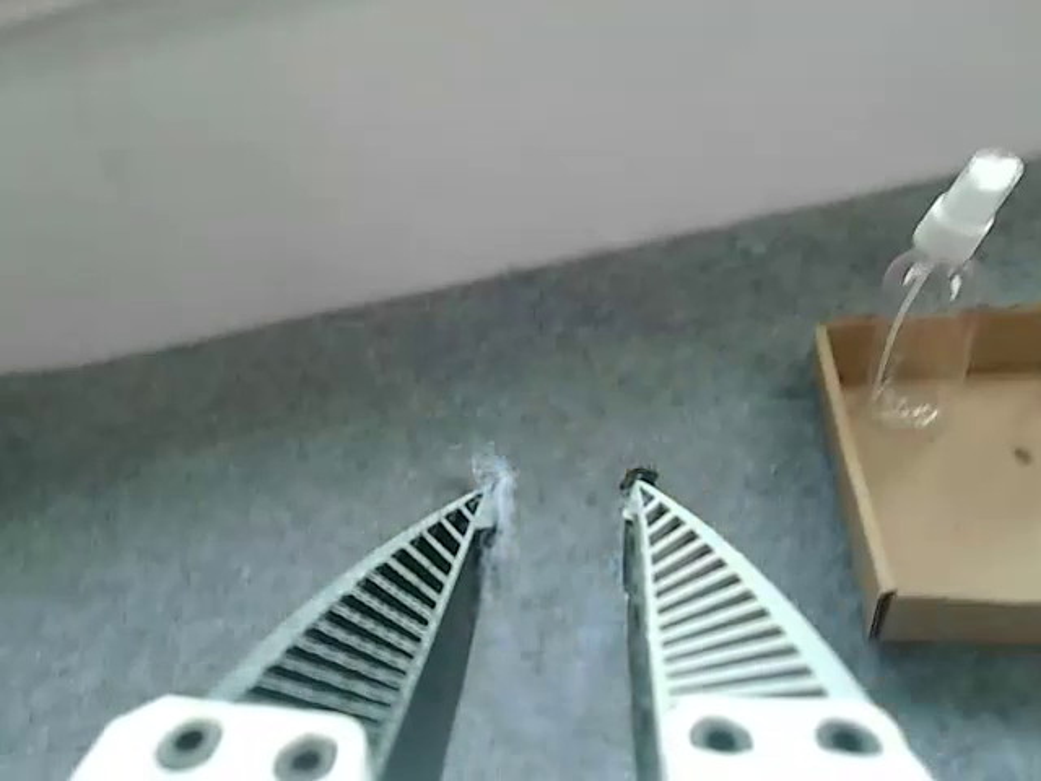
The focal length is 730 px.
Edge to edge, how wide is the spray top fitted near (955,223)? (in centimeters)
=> 1.9
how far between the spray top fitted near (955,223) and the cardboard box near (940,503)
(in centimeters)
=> 12.6
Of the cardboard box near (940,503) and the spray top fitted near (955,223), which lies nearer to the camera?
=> spray top fitted
